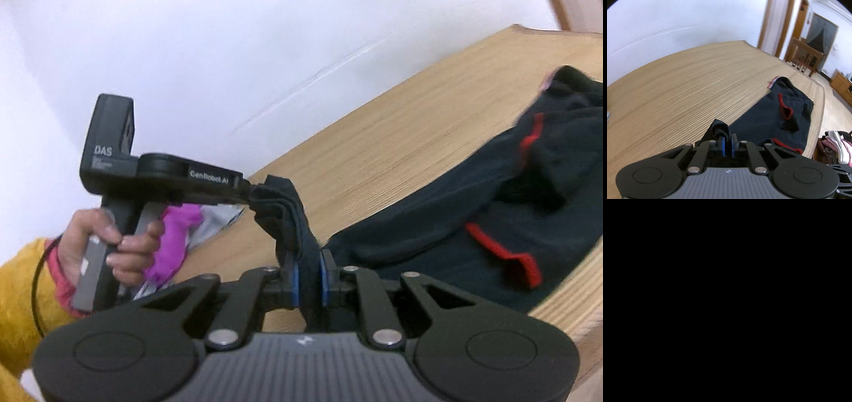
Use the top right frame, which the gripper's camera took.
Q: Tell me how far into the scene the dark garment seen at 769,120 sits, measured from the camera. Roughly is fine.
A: It's 35 cm away.
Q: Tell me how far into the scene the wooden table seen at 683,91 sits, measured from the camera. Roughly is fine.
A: It's 42 cm away.
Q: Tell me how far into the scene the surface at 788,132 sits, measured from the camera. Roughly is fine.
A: It's 33 cm away.
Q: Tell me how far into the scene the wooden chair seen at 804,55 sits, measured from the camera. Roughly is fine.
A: It's 104 cm away.
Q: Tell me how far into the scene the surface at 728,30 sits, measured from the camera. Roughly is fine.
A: It's 83 cm away.
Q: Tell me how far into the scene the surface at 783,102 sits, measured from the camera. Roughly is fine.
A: It's 41 cm away.
